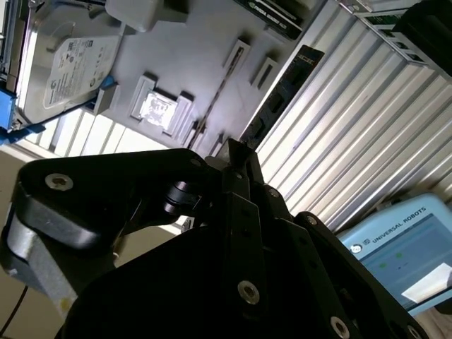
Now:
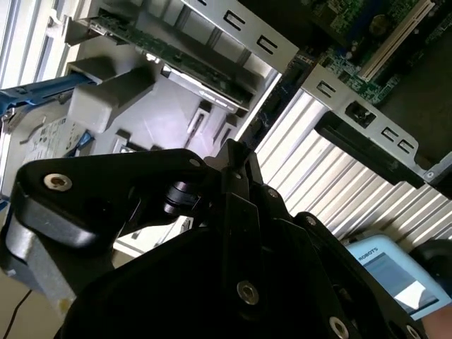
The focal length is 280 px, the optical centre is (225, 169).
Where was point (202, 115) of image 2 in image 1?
[241, 48]
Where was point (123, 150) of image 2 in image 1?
[149, 96]
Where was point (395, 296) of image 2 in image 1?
[439, 265]
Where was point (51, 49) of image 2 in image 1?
out of view
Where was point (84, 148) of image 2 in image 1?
[108, 90]
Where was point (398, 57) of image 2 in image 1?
out of view
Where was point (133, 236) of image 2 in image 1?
hidden
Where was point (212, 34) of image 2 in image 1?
out of view
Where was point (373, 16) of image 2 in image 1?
out of view
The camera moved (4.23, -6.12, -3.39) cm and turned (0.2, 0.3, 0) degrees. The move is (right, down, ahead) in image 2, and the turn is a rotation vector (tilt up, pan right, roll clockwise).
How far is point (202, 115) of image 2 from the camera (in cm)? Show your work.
Same point in image 1: (241, 48)
Lens distortion: small
Without the rotation = (241, 48) rotated by (-0.2, -0.3, 0) degrees = (240, 49)
Shift in y = 49 - 115 = -66 px
Pixels from centre = 49 - 169 = -120 px
Depth = (focal length * move down - pixels from centre * move ahead) / shift = (280 * (-6.12) - (-120) * (-3.39)) / (-66) = (-1713.6 - 406.8) / (-66) = -2120.4 / (-66) = 32.1 cm
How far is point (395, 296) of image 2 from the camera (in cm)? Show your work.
Same point in image 1: (439, 265)
Lens distortion: small
Without the rotation = (439, 265) rotated by (-0.2, -0.3, 0) degrees = (437, 266)
Shift in x = 437 - 395 = 42 px
Pixels from centre = 437 - 225 = 212 px
Depth = (focal length * move right - pixels from centre * move ahead) / shift = (280 * 4.23 - 212 * (-3.39)) / 42 = (1184.4 - (-718.68)) / 42 = 1903.08 / 42 = 45.3 cm
